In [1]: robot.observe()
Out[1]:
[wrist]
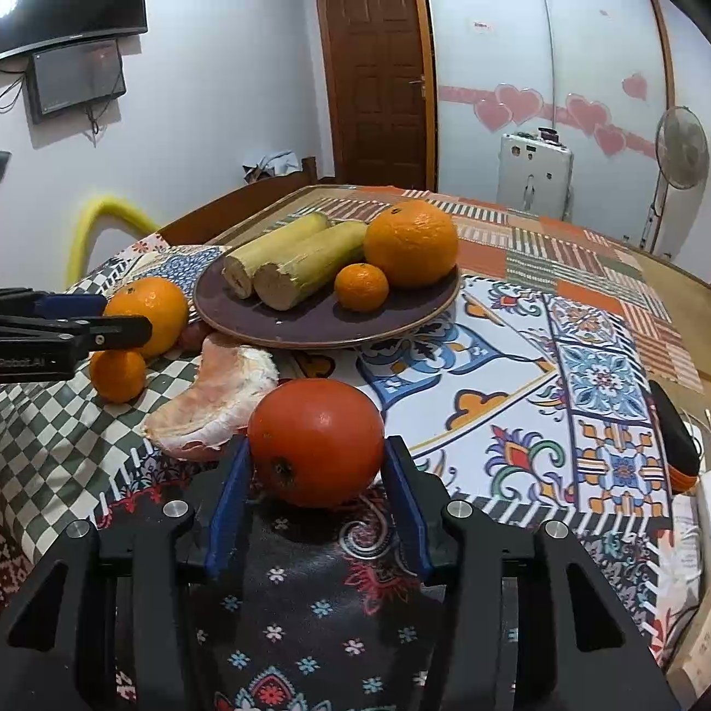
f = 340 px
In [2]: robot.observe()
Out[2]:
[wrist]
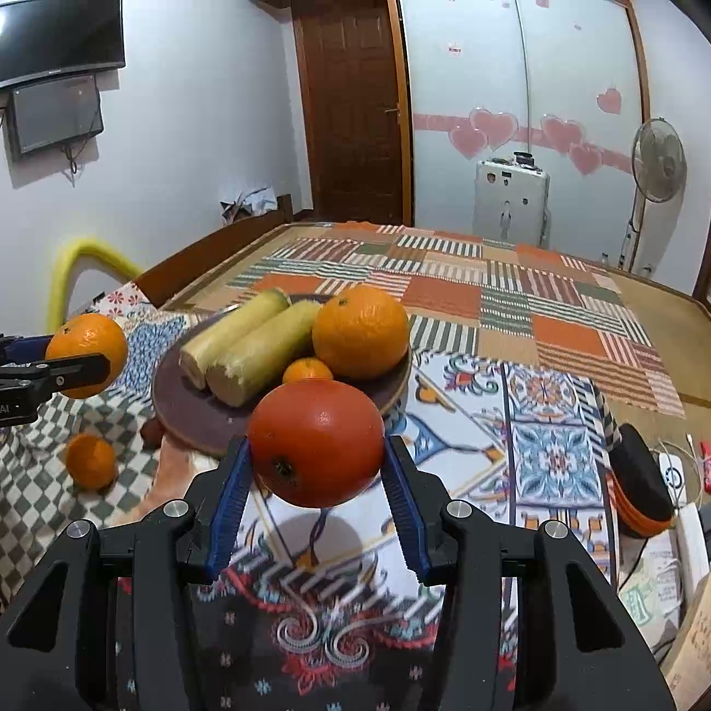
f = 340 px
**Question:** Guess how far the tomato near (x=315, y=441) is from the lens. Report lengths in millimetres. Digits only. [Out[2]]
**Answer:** 102

